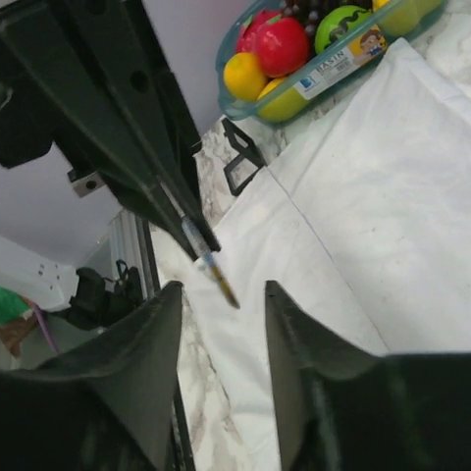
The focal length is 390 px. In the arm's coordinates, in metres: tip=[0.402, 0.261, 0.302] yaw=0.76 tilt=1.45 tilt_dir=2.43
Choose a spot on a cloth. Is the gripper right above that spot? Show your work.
Cloth: at (398, 220)
Spot straight below the gripper: (438, 385)
Offset right in the image ≈ 0.003 m
Offset up in the image ≈ 0.171 m
Image right, in the arm's axes = (cos(yaw), sin(yaw)) = (cos(0.76), sin(0.76)) = (0.725, 0.689)
Image up, in the arm's axes = (-sin(yaw), cos(yaw)) = (-0.689, 0.725)
Move = offset right · image right + offset up · image up = 0.003 · (0.725, 0.689) + 0.171 · (-0.689, 0.725) = (-0.116, 0.126) m
Goal = tip + move = (0.402, 0.261) + (-0.116, 0.126) = (0.286, 0.387) m
Length of the move = √((-0.116)² + 0.126²) = 0.171 m
Lined up (within 0.02 m)? 0.171 ≥ 0.02, so no
